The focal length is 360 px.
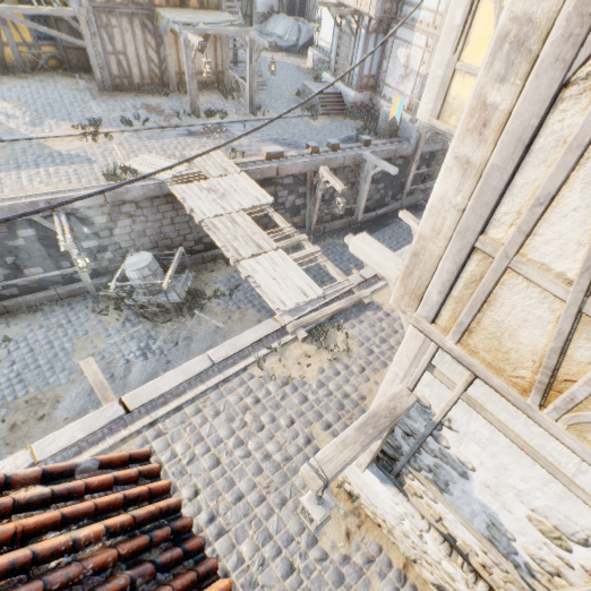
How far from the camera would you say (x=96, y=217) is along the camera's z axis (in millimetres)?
12255

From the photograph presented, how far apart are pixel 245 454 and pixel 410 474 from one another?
2899 millimetres

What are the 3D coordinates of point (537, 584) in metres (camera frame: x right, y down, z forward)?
(2.68, 3.20, 3.63)

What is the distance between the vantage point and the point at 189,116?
54.6 feet

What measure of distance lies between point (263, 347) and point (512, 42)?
6728 mm

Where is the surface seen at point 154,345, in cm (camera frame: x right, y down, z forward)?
(-445, 165, 1175)

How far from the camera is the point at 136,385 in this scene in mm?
10690

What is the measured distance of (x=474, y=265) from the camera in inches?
104

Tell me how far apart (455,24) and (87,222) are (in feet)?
36.9

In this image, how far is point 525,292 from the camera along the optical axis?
240 centimetres

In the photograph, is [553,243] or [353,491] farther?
[353,491]

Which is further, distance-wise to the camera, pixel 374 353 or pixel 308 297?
pixel 308 297

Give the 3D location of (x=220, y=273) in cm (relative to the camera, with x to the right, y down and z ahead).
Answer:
(-290, -81, 1450)

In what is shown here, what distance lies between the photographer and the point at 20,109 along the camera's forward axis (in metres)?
15.4

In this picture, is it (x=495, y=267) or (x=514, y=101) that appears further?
(x=495, y=267)

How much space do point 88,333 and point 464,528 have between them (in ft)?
38.4

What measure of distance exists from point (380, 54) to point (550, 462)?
64.1 ft

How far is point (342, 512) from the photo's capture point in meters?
5.54

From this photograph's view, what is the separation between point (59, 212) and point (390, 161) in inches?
524

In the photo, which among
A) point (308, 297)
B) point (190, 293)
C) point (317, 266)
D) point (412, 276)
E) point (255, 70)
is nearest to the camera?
point (412, 276)

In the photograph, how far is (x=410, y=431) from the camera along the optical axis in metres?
4.35

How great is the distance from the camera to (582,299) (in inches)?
83.2

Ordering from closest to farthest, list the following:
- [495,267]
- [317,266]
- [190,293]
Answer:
[495,267] → [190,293] → [317,266]
